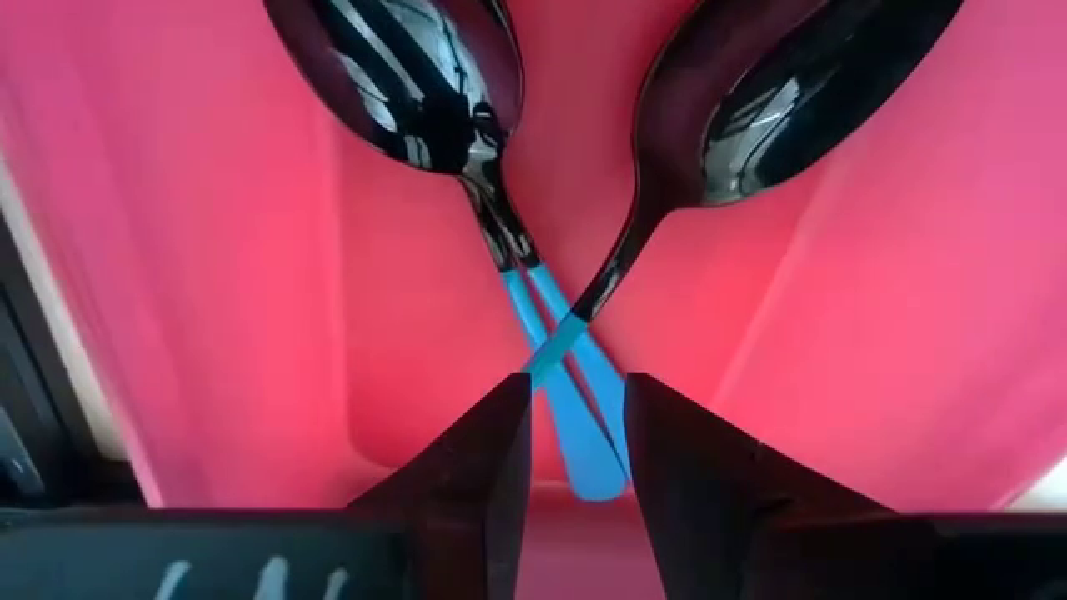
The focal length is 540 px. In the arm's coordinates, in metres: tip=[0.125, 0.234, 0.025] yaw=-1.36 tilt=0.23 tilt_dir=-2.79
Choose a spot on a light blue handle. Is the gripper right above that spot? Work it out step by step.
Light blue handle: at (594, 474)
Spot straight below the gripper: (576, 329)
Offset right in the image ≈ 0.008 m
Offset up in the image ≈ -0.062 m
Image right, in the arm's axes = (cos(yaw), sin(yaw)) = (cos(-1.36), sin(-1.36)) = (0.209, -0.978)
Image up, in the arm's axes = (-sin(yaw), cos(yaw)) = (0.978, 0.209)
Move = offset right · image right + offset up · image up = 0.008 · (0.209, -0.978) + (-0.062) · (0.978, 0.209) = (-0.059, -0.021) m
Goal = tip + move = (0.125, 0.234) + (-0.059, -0.021) = (0.066, 0.213) m
Distance to move = √((-0.059)² + (-0.021)²) = 0.063 m
Lined up (within 0.02 m)? 0.063 ≥ 0.02, so no
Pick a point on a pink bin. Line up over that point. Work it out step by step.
Pink bin: at (842, 307)
Spot straight below the gripper: (576, 329)
Offset right in the image ≈ 0.070 m
Offset up in the image ≈ -0.002 m
Image right, in the arm's axes = (cos(yaw), sin(yaw)) = (cos(-1.36), sin(-1.36)) = (0.209, -0.978)
Image up, in the arm's axes = (-sin(yaw), cos(yaw)) = (0.978, 0.209)
Move = offset right · image right + offset up · image up = 0.070 · (0.209, -0.978) + (-0.002) · (0.978, 0.209) = (0.013, -0.069) m
Goal = tip + move = (0.125, 0.234) + (0.013, -0.069) = (0.138, 0.165) m
Distance to move = √(0.013² + (-0.069)²) = 0.070 m
Lined up already (within 0.02 m)? 0.070 ≥ 0.02, so no
